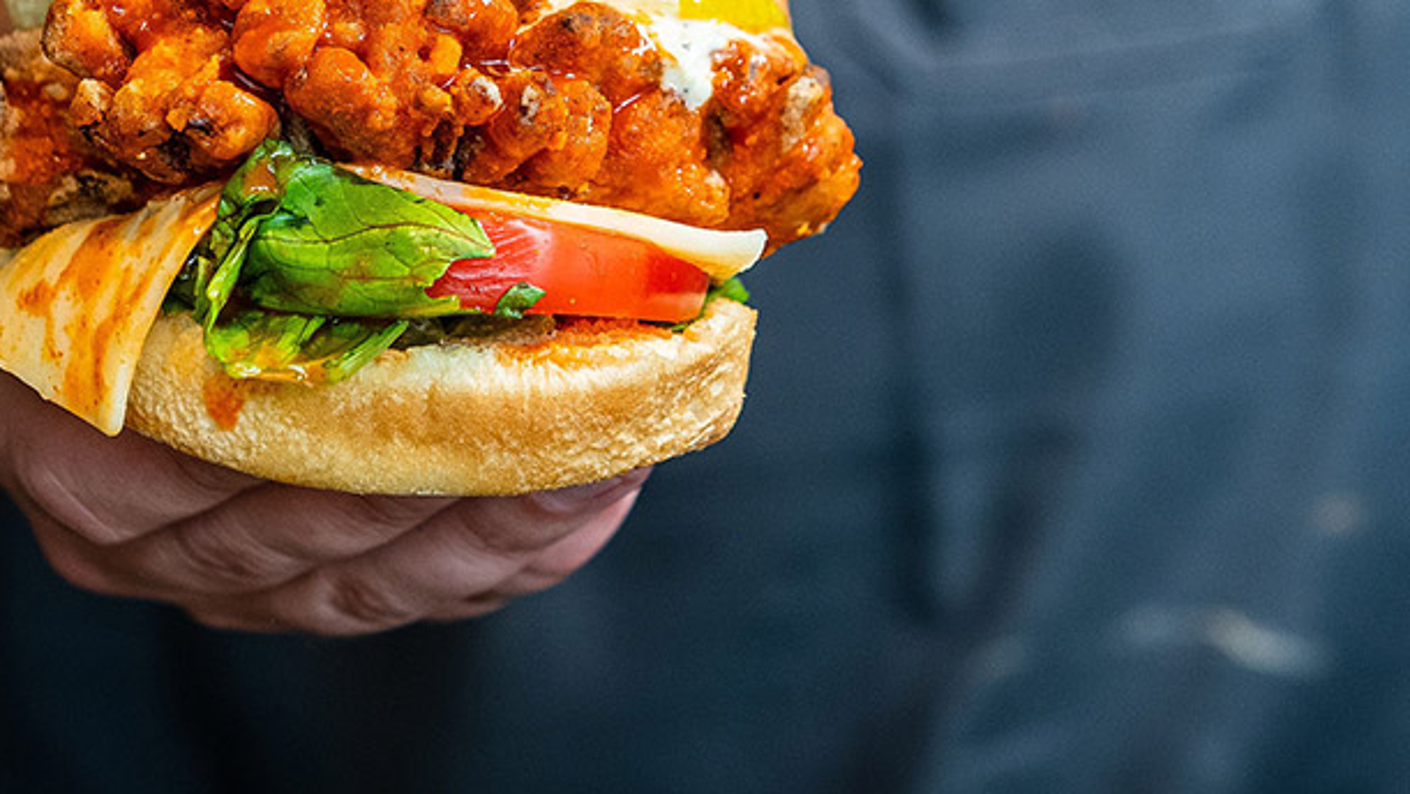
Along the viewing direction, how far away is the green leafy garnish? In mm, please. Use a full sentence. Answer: From the lens, the green leafy garnish is about 347 millimeters away.
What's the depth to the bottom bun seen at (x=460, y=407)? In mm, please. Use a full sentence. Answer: The distance from the camera to the bottom bun seen at (x=460, y=407) is 357 millimeters.
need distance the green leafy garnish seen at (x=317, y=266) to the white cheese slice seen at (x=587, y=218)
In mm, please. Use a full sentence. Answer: The segment joining the green leafy garnish seen at (x=317, y=266) and the white cheese slice seen at (x=587, y=218) has a length of 43 millimeters.
